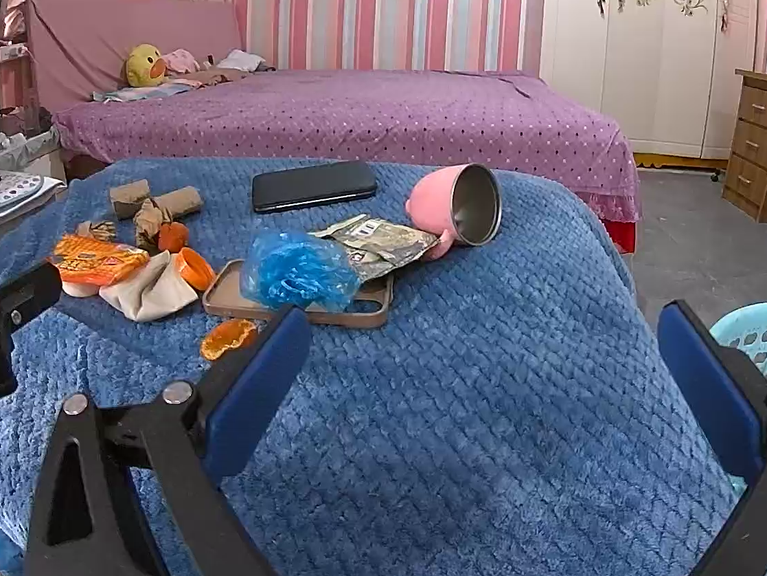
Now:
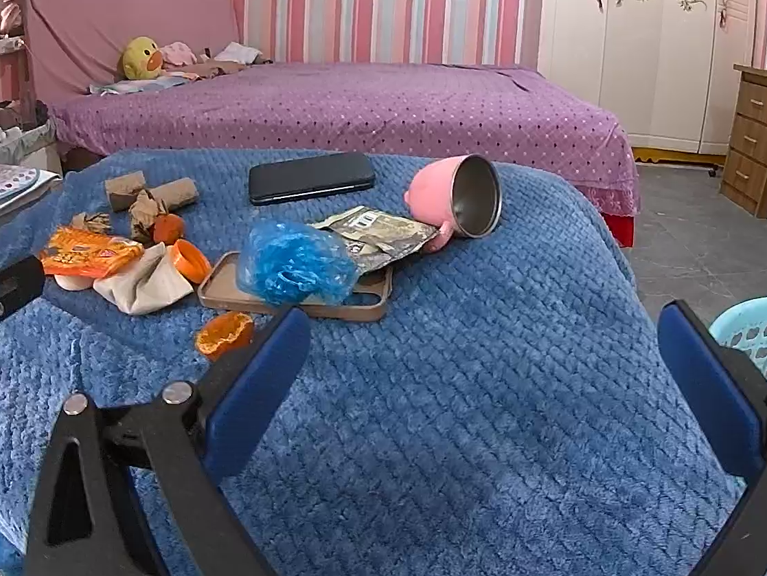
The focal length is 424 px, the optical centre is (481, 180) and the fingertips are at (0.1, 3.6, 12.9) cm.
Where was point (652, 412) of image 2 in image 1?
[647, 416]
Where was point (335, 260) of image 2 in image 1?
[337, 268]
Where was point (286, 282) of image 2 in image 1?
[289, 289]
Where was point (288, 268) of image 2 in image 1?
[291, 276]
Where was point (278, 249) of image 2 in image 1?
[281, 258]
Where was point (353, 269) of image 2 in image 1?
[354, 277]
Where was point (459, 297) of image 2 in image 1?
[458, 305]
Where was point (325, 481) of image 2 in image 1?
[326, 483]
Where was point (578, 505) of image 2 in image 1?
[573, 508]
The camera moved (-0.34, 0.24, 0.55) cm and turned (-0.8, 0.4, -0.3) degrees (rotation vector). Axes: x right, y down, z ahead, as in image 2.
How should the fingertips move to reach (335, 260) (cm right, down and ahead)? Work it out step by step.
In image 1: (337, 268)
Lens distortion: small
With the camera's turn undone = (337, 268) rotated by (0.8, -0.4, 0.3) degrees = (334, 261)
Shift in x = 334 - 335 = -1 px, too small to triangulate
Estimated depth: about 24.7 cm
Right of the camera: about -9.0 cm
Down from the camera: about 4.9 cm
From the fingertips = (right, down, depth) - fingertips = (-9.0, 4.9, 24.7) - (0.1, 3.6, 12.9) = (-9.1, 1.3, 11.8) cm
Between the fingers? no
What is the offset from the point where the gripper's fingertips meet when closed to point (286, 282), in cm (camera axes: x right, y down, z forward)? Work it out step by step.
In image 1: (289, 289)
Lens distortion: too large to triangulate
Estimated depth: about 22.9 cm
Right of the camera: about -11.6 cm
Down from the camera: about 6.1 cm
From the fingertips = (right, down, depth) - fingertips = (-11.6, 6.1, 22.9) - (0.1, 3.6, 12.9) = (-11.7, 2.5, 10.0) cm
Between the fingers? no
